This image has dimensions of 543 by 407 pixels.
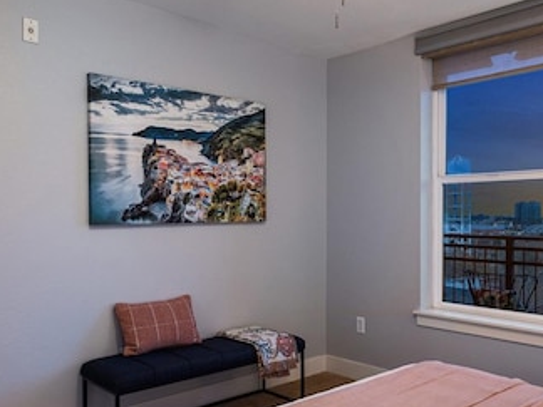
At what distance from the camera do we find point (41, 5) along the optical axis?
3078 millimetres

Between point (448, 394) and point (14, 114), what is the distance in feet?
8.28

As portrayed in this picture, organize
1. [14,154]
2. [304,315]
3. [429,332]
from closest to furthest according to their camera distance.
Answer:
1. [14,154]
2. [429,332]
3. [304,315]

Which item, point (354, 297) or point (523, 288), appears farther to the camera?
point (354, 297)

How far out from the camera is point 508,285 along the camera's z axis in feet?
11.3

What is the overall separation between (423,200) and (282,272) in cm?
120

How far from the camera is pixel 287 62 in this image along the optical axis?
4.22 meters

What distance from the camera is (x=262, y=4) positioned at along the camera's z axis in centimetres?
335

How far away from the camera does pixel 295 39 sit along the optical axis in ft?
13.0

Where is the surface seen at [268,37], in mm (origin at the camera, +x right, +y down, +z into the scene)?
(-2, -1176, 3961)

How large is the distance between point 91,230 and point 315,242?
1794 millimetres

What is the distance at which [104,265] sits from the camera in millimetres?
3288

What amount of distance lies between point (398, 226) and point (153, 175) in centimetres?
172

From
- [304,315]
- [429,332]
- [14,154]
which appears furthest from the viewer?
[304,315]

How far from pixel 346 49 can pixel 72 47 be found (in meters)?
1.95

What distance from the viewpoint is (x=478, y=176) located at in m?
3.56

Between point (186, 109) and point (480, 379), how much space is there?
2403mm

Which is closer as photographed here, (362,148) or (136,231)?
(136,231)

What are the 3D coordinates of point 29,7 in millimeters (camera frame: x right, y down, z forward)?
(-1242, -1014, 3041)

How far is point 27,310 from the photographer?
9.85ft

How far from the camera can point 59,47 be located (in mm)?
3141

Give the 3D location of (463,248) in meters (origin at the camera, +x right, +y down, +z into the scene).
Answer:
(1.36, 0.32, 3.70)
